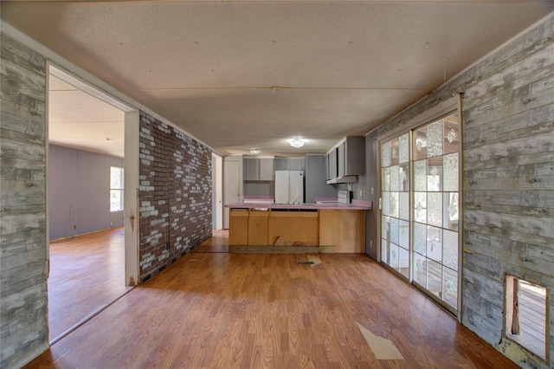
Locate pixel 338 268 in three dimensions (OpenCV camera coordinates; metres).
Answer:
(0.97, 1.33, 3.71)

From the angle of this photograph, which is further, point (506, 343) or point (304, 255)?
point (304, 255)

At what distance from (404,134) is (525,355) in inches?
98.5

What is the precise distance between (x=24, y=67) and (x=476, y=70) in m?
3.54

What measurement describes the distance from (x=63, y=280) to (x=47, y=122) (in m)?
2.57

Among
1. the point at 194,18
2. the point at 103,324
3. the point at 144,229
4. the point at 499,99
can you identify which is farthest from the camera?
the point at 144,229

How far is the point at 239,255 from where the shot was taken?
452 centimetres

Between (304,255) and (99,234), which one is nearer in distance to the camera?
(304,255)

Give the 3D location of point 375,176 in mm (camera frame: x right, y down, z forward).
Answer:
(1715, -144, 4121)

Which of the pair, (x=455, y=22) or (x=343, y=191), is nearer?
(x=455, y=22)

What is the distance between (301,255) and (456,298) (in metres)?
2.55

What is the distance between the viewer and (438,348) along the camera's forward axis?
6.11ft

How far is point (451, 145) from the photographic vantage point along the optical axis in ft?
7.86

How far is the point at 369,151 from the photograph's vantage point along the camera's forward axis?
4.45 metres

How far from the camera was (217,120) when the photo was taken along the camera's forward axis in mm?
3758

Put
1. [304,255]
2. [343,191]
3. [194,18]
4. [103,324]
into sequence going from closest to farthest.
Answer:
1. [194,18]
2. [103,324]
3. [304,255]
4. [343,191]

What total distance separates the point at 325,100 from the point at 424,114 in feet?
3.75

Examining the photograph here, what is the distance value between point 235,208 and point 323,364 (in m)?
3.42

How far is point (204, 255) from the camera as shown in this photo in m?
4.44

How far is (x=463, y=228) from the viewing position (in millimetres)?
2141

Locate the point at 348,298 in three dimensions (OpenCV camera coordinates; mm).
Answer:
(817, 1302, 2701)

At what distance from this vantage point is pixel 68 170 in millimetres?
6129

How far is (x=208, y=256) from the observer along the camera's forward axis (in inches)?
171
